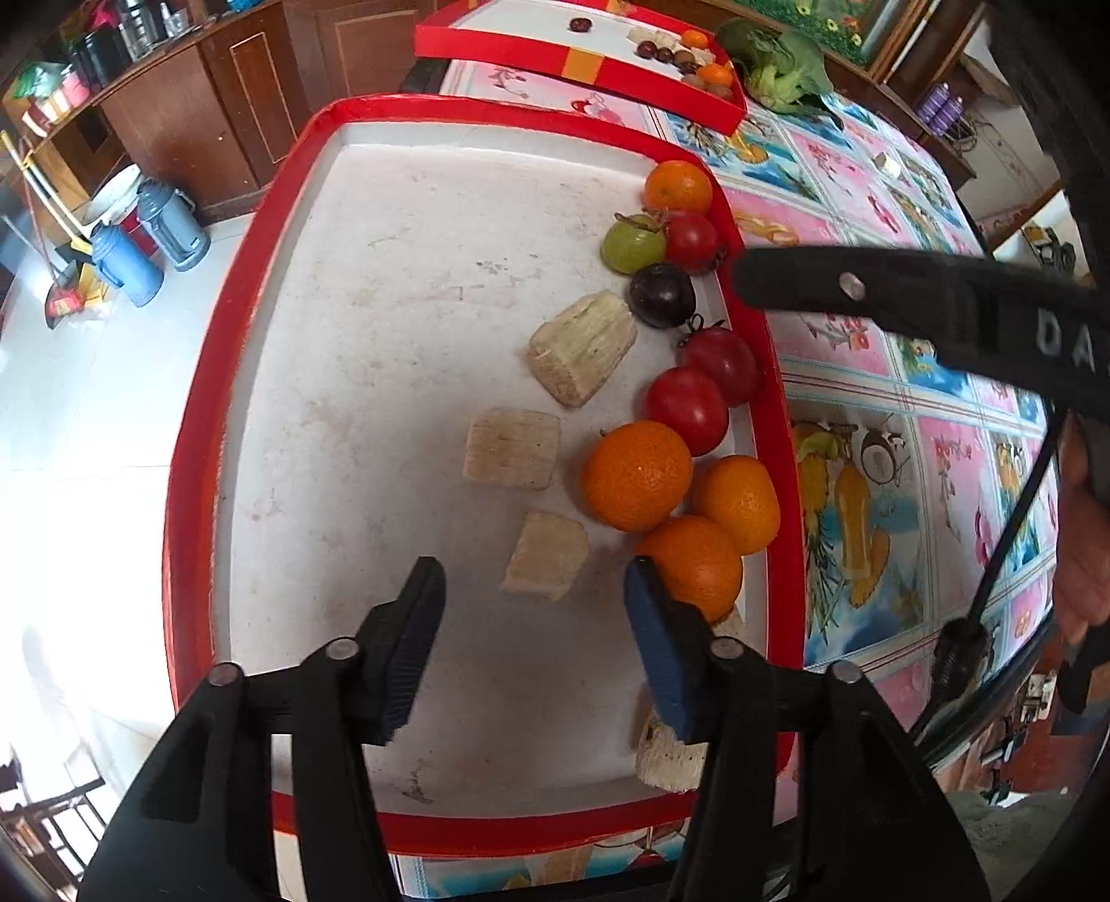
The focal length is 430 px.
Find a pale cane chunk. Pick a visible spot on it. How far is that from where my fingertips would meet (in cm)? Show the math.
Where the fingertips would meet: pixel (532, 566), depth: about 13.1 cm
Pale cane chunk: pixel (545, 556), depth: about 11.5 cm
Forward = object depth - fingertip depth = 11.5 - 13.1 = -1.6 cm
Right of the fingertips: about 0.4 cm
Down from the fingertips: about -0.7 cm
Distance = sqrt(forward^2 + right^2 + down^2) = sqrt((-1.6)^2 + 0.4^2 + (-0.7)^2) = 1.8 cm
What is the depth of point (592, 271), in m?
0.171
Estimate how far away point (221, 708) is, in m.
0.050
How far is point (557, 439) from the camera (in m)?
0.123
